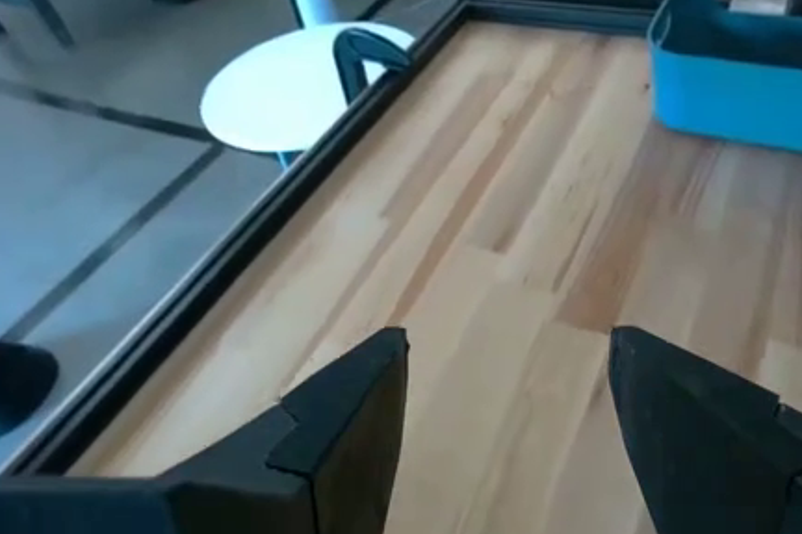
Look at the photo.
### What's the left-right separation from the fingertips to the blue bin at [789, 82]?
Approximately 8.7 inches to the right.

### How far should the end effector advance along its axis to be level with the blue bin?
13.5 inches along the approach axis.

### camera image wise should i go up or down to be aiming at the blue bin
Move the hand up.

